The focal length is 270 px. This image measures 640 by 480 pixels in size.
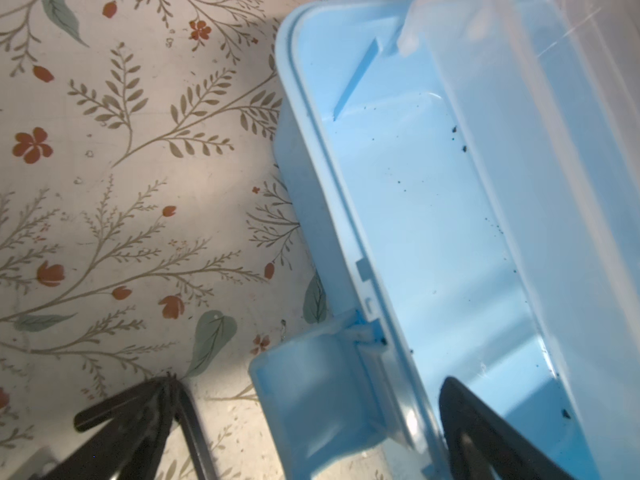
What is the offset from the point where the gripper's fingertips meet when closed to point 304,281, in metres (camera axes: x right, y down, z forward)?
(-0.003, -0.028, 0.064)

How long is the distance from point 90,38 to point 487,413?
0.772 ft

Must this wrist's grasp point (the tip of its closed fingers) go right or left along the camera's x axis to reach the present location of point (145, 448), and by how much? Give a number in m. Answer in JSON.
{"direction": "left", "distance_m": 0.047}

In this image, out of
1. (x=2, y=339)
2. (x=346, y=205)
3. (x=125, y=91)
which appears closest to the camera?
(x=346, y=205)

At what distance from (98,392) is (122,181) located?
0.096 m

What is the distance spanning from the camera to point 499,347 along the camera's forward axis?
7.14 inches

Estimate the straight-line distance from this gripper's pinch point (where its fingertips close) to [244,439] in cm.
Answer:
7.0

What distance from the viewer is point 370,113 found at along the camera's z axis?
0.580 feet

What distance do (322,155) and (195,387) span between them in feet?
0.401

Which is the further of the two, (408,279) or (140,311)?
(408,279)

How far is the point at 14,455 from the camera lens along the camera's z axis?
10.7 cm

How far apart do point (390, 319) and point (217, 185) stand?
11.4 centimetres

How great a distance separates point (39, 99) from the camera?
0.421 ft

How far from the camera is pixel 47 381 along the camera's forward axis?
0.375 feet

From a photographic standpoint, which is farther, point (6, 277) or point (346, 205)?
point (6, 277)

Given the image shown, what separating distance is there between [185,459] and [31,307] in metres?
0.098

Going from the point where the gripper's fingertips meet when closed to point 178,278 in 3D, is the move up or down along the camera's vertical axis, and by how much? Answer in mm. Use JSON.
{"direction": "up", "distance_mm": 32}

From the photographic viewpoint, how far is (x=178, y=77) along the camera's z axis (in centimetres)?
15.2

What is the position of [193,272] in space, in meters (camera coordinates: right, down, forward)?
(-0.067, 0.016, 0.140)

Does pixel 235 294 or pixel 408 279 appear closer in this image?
pixel 235 294

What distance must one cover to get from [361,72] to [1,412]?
0.219 metres

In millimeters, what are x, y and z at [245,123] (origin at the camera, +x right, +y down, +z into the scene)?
(-45, -65, 160)

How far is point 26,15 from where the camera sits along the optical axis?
13.2 centimetres

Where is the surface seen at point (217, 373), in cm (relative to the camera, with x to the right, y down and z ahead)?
(-5.3, 6.4, 13.7)

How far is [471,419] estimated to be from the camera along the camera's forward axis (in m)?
0.079

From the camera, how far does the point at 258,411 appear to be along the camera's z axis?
5.52 inches

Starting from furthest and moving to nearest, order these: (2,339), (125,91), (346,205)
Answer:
(125,91)
(2,339)
(346,205)
